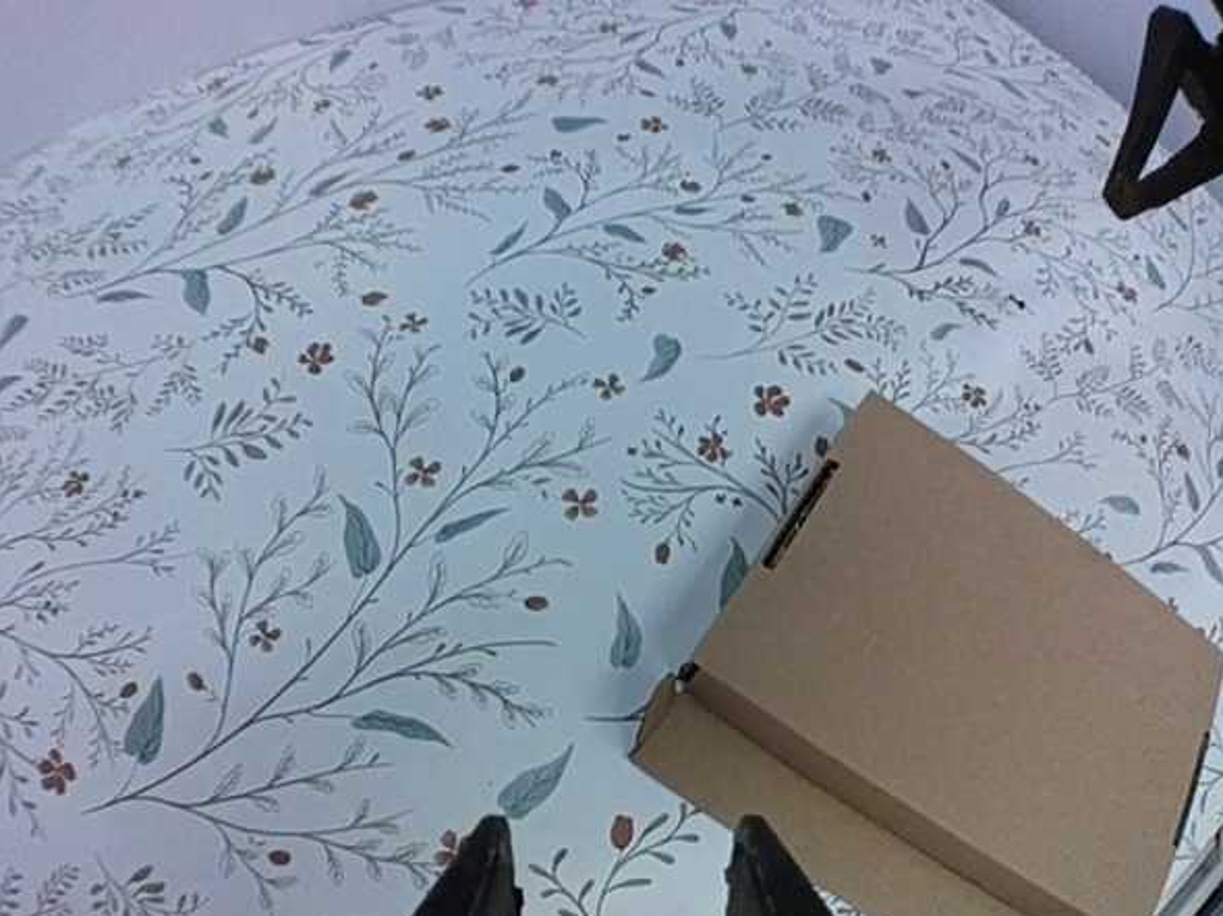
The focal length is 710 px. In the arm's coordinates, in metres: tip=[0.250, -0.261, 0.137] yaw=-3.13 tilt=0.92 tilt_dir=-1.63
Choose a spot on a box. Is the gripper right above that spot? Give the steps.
Box: pixel (960, 664)
Going straight down, the gripper lands at: (586, 840)
Gap right in the picture ≈ 0.122 m
Gap up in the picture ≈ 0.050 m
Picture right, in the arm's axes = (cos(yaw), sin(yaw)) = (cos(-3.13), sin(-3.13)) = (-1.000, -0.012)
Picture up, in the arm's axes = (-sin(yaw), cos(yaw)) = (0.012, -1.000)
Move = gap right × picture right + gap up × picture up = 0.122 × (-1.000, -0.012) + 0.050 × (0.012, -1.000) = (-0.121, -0.051) m
Goal = tip + move = (0.250, -0.261) + (-0.121, -0.051) = (0.129, -0.312) m
Length of the move = √((-0.121)² + (-0.051)²) = 0.131 m
Lined up (within 0.02 m)? 0.131 ≥ 0.02, so no
